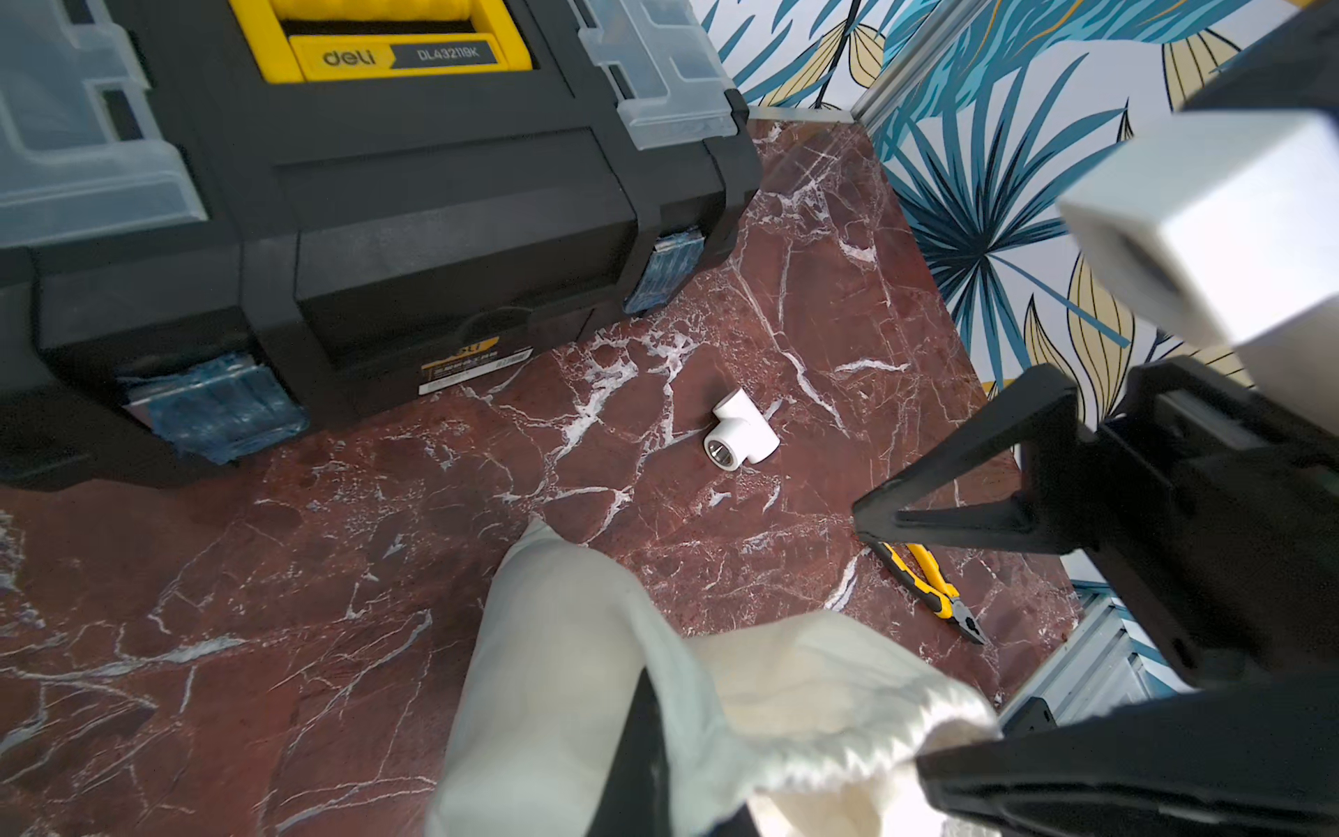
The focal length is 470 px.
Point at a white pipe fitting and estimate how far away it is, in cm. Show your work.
Pixel: (741, 440)
Endpoints: (715, 408), (755, 463)
Span in pixels = sqrt((755 - 715)^2 + (463 - 408)^2) = 68 px
Real span ≈ 6.1 cm
Depth = focal length * real span / span in pixels = 470 * 6.1 / 68 = 42.2 cm
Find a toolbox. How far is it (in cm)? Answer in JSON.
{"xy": [328, 204], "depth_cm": 18.9}
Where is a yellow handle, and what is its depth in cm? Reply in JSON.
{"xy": [927, 562], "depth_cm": 50.2}
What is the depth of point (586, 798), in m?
0.11
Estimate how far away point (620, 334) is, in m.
0.44
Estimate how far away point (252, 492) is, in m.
0.30
